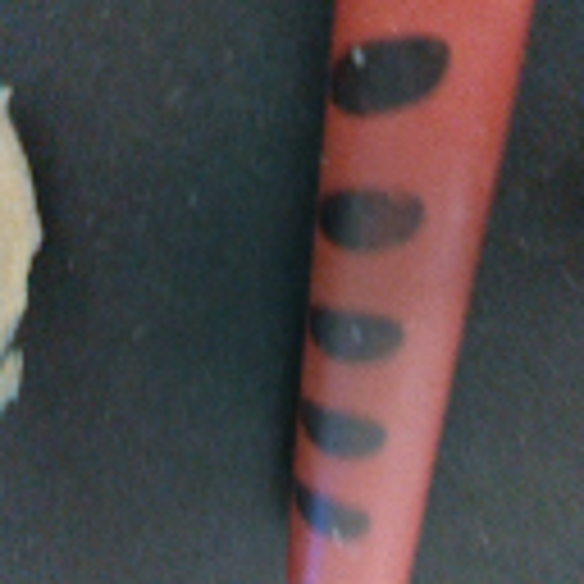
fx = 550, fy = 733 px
estimated depth of the surface at (57, 385) = 4.2 in
estimated depth of the surface at (485, 276) = 3.5 in
sensor-to-surface at (47, 554) distance = 4.9 in
sensor-to-surface at (180, 508) distance = 4.7 in
true distance the surface at (57, 385) to the surface at (66, 467) = 0.6 in
Euclidean distance the surface at (171, 303) to the surface at (180, 508) = 1.5 in
camera-to-surface at (171, 303) distance = 3.9 in
camera depth of the surface at (66, 467) = 4.5 in
